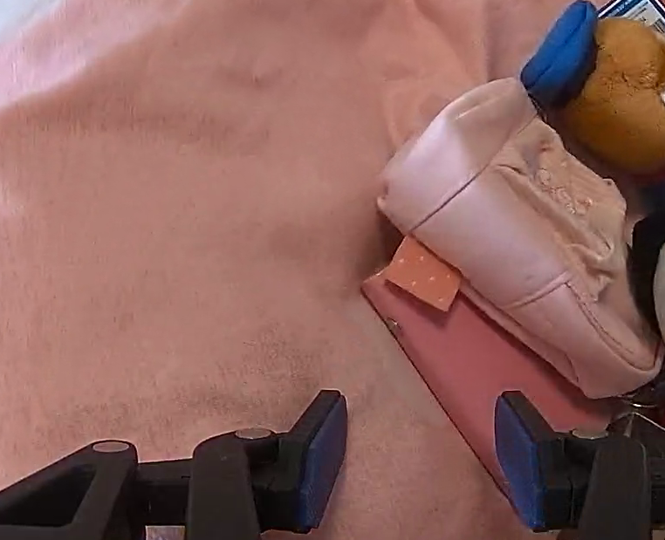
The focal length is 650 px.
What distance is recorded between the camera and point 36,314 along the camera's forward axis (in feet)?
0.445

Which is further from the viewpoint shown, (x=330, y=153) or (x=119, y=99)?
(x=330, y=153)

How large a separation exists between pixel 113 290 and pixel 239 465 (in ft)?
0.226

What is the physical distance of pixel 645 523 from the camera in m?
0.070

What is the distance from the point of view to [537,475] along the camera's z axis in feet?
0.332

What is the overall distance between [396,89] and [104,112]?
0.408 ft

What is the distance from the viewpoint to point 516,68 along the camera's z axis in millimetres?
244

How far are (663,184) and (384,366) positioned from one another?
0.120 meters

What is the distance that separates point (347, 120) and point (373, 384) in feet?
0.319

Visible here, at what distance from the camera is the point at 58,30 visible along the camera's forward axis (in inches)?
7.06

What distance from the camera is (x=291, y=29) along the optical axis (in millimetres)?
218

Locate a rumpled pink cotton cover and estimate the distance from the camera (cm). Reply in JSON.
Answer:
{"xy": [136, 125], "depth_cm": 16.8}

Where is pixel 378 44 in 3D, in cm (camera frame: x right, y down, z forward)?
(1.7, -9.1, 25.0)

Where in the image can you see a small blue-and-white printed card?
[648,9]

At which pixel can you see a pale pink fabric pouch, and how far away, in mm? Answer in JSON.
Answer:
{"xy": [504, 221], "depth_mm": 166}

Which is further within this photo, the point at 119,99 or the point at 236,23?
the point at 236,23

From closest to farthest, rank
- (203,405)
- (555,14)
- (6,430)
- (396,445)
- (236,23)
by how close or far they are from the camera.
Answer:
1. (6,430)
2. (203,405)
3. (396,445)
4. (236,23)
5. (555,14)

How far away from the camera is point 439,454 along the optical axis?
171mm

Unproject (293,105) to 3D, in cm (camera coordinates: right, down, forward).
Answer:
(-1.3, -5.3, 20.5)

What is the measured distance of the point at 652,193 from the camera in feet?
0.696
